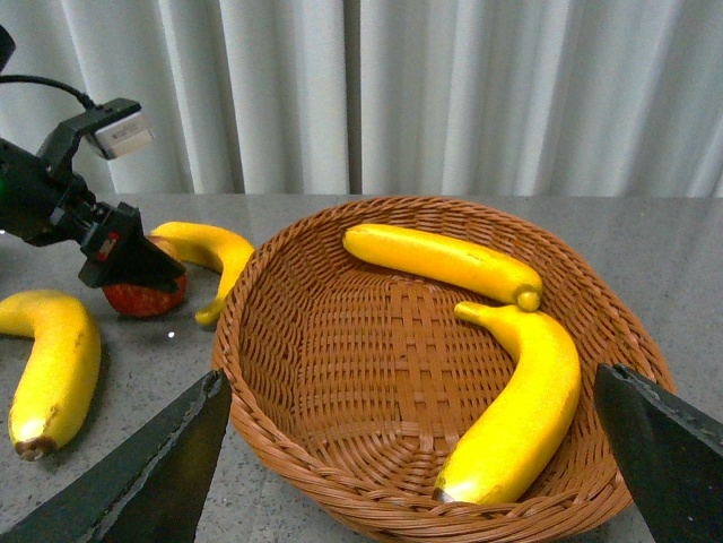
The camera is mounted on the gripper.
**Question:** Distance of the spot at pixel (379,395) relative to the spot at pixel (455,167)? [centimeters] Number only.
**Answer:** 44.2

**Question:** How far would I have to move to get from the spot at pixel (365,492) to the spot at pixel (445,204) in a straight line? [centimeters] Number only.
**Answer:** 31.0

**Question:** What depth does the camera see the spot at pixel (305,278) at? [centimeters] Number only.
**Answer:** 39.2

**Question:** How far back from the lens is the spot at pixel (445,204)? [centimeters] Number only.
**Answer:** 43.2

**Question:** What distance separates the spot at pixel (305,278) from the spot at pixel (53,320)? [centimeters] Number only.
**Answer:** 19.1

